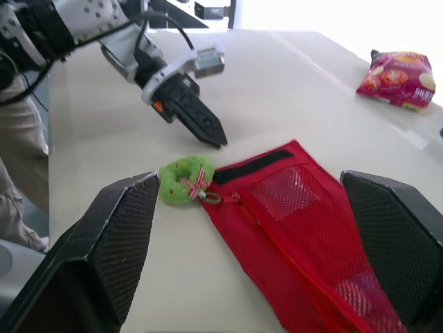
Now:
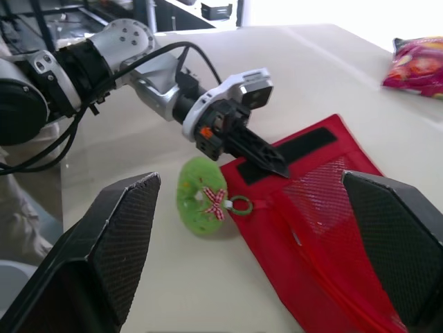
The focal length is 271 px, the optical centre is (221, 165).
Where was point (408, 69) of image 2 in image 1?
[379, 80]
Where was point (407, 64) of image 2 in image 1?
[379, 74]
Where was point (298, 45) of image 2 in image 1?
[283, 50]
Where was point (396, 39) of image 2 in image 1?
[373, 51]
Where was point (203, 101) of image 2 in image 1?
moved
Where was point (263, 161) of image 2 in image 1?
moved
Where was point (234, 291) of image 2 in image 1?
[203, 266]
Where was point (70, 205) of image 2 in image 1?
[57, 185]
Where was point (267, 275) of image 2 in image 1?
[234, 253]
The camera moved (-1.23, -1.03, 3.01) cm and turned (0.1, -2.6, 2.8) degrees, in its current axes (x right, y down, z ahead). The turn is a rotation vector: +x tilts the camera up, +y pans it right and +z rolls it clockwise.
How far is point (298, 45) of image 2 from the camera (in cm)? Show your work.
Same point in image 1: (283, 50)
Lens distortion: small
Without the rotation = (283, 50) rotated by (-0.1, 2.6, -2.8) degrees = (290, 46)
Shift in x = 290 − 298 = -8 px, too small to triangulate
Depth by eye ≈ 66.4 cm
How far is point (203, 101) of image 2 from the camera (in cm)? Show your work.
Same point in image 1: it moved, so can't triangulate
Depth by eye ≈ 28.5 cm
